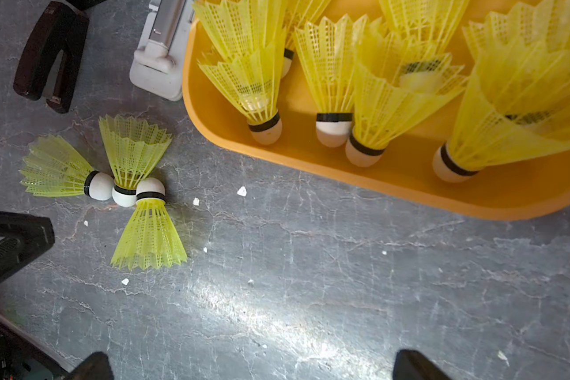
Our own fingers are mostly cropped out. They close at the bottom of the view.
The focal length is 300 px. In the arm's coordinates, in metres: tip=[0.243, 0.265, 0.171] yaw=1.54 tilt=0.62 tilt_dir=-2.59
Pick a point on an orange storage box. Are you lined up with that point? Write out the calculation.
Orange storage box: pixel (561, 176)
Where the gripper would land if lowered straight down: (324, 277)
Error right in the image ≈ 0.127 m
Error up in the image ≈ 0.066 m
Image right, in the arm's axes = (cos(yaw), sin(yaw)) = (cos(1.54), sin(1.54)) = (0.031, 1.000)
Image up, in the arm's axes = (-sin(yaw), cos(yaw)) = (-1.000, 0.031)
Move = error right × image right + error up × image up = 0.127 × (0.031, 1.000) + 0.066 × (-1.000, 0.031) = (-0.062, 0.129) m
Target = tip + move = (0.243, 0.265) + (-0.062, 0.129) = (0.181, 0.394) m
Length of the move = √((-0.062)² + 0.129²) = 0.143 m
Lined up (within 0.02 m)? 0.143 ≥ 0.02, so no
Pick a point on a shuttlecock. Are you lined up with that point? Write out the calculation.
Shuttlecock: pixel (58, 172)
Where the gripper would land if lowered straight down: (324, 277)
Error right in the image ≈ -0.251 m
Error up in the image ≈ 0.084 m
Image right, in the arm's axes = (cos(yaw), sin(yaw)) = (cos(1.54), sin(1.54)) = (0.031, 1.000)
Image up, in the arm's axes = (-sin(yaw), cos(yaw)) = (-1.000, 0.031)
Move = error right × image right + error up × image up = -0.251 × (0.031, 1.000) + 0.084 × (-1.000, 0.031) = (-0.092, -0.248) m
Target = tip + move = (0.243, 0.265) + (-0.092, -0.248) = (0.151, 0.017) m
Length of the move = √((-0.092)² + (-0.248)²) = 0.265 m
Lined up (within 0.02 m)? 0.265 ≥ 0.02, so no
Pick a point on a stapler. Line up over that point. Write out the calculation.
Stapler: pixel (61, 27)
Where the gripper would land if lowered straight down: (324, 277)
Error right in the image ≈ -0.268 m
Error up in the image ≈ 0.232 m
Image right, in the arm's axes = (cos(yaw), sin(yaw)) = (cos(1.54), sin(1.54)) = (0.031, 1.000)
Image up, in the arm's axes = (-sin(yaw), cos(yaw)) = (-1.000, 0.031)
Move = error right × image right + error up × image up = -0.268 × (0.031, 1.000) + 0.232 × (-1.000, 0.031) = (-0.240, -0.261) m
Target = tip + move = (0.243, 0.265) + (-0.240, -0.261) = (0.003, 0.004) m
Length of the move = √((-0.240)² + (-0.261)²) = 0.355 m
Lined up before moving (within 0.02 m)? 0.355 ≥ 0.02, so no
